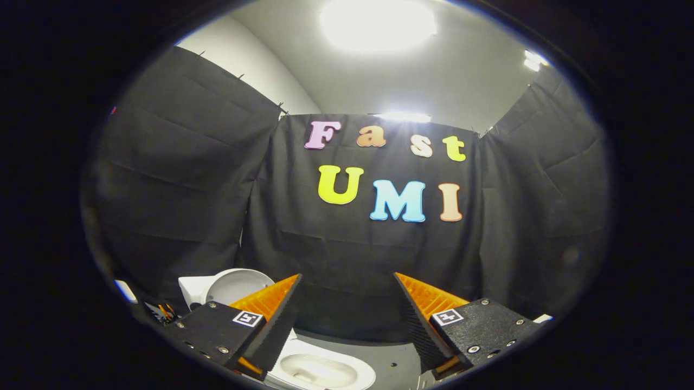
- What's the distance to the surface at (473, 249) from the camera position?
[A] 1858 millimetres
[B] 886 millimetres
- [B] 886 millimetres
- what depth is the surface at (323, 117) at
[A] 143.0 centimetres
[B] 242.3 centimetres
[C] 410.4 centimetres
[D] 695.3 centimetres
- [A] 143.0 centimetres
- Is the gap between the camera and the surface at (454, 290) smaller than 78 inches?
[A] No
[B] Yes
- [B] Yes
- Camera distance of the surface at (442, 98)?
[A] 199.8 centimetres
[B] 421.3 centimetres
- [A] 199.8 centimetres
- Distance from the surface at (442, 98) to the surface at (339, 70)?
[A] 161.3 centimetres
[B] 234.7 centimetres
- [A] 161.3 centimetres
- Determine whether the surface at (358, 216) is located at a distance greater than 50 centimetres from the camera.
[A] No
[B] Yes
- [B] Yes
